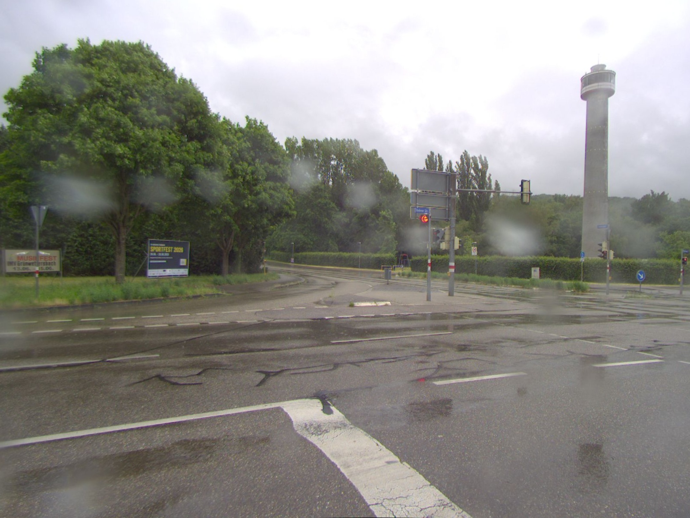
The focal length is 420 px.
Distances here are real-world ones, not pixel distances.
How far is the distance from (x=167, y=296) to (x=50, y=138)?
858 centimetres

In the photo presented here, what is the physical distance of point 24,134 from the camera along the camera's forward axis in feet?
62.4

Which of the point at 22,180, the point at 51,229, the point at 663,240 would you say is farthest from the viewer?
the point at 663,240

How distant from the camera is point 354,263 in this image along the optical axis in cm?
7723

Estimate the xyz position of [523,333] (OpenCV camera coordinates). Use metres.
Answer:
(3.82, 1.52, 8.85)

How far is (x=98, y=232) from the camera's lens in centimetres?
3961

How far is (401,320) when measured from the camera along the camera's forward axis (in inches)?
437

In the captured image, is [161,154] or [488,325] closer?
[488,325]

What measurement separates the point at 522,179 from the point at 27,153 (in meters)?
24.2

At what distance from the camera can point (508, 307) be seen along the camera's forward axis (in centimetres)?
1452

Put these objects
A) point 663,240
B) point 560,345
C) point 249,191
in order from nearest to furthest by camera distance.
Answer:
point 560,345
point 249,191
point 663,240

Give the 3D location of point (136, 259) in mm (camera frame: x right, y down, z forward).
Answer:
(-18952, 24, 40266)

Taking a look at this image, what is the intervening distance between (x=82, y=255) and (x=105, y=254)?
71.1 inches

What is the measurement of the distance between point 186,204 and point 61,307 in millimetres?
15860

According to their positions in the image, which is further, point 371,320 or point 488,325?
point 371,320

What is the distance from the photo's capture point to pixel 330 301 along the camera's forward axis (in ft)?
49.4

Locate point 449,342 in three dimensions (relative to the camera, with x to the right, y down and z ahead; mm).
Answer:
(5195, 4005, 20740)

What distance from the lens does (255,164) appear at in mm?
29578

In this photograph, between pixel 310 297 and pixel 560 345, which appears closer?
pixel 560 345

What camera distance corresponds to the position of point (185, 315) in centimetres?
1166

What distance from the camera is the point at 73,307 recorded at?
14050mm

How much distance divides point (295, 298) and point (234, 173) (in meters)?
22.0

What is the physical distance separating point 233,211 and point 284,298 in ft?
56.3
